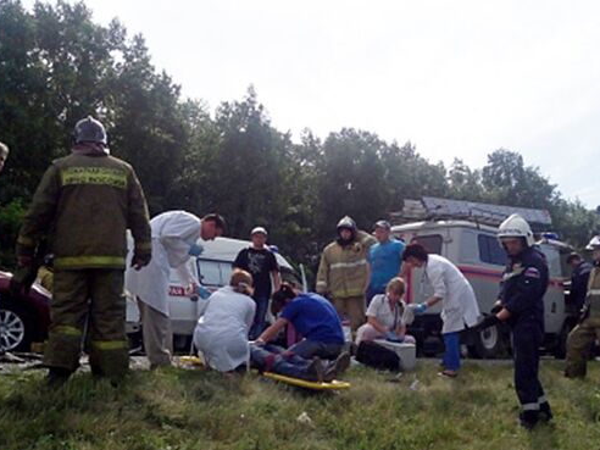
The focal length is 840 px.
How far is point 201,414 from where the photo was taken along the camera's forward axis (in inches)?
244

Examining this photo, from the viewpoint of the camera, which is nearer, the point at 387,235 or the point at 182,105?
the point at 387,235

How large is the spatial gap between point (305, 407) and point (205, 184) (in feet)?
90.1

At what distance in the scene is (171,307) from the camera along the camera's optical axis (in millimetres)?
12660

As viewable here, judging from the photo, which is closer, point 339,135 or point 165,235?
point 165,235

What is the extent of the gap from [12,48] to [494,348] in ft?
73.6

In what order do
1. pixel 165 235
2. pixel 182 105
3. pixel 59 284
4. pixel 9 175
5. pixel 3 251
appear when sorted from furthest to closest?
pixel 182 105, pixel 9 175, pixel 3 251, pixel 165 235, pixel 59 284

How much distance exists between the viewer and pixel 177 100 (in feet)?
116

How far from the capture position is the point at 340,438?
21.4 feet

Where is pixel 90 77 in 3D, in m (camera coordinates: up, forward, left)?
(5.65, 32.39, 8.01)

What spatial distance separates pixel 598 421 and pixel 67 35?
94.6 ft

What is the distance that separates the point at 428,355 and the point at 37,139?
19.4 meters

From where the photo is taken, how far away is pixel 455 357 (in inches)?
382

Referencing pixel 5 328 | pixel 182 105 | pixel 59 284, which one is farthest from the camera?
pixel 182 105

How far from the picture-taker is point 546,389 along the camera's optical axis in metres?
9.26

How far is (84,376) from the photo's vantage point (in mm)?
6249

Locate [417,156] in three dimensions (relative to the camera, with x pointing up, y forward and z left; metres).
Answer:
(3.89, 47.58, -6.69)

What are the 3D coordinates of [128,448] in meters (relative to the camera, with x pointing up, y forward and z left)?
(-1.42, 5.36, 1.09)

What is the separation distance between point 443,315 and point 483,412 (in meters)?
2.05

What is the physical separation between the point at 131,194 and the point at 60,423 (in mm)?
1824

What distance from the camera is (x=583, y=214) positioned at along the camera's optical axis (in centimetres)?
6079

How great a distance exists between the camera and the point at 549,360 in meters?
13.9

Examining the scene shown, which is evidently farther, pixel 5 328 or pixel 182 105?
pixel 182 105
